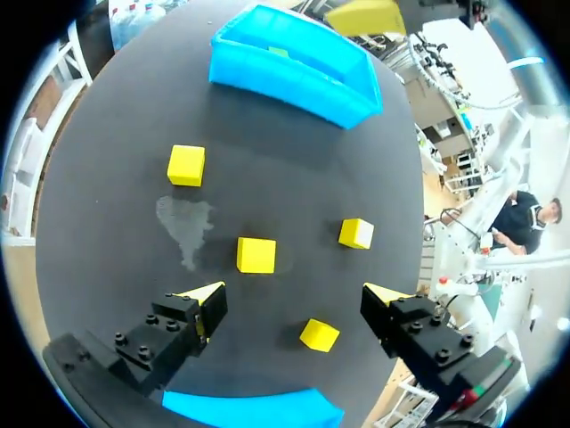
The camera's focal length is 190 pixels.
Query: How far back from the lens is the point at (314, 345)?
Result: 0.175 meters.
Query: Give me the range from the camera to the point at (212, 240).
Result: 0.171 meters.
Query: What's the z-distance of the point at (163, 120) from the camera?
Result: 0.153 meters.
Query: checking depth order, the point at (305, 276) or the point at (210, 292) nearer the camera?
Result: The point at (210, 292).
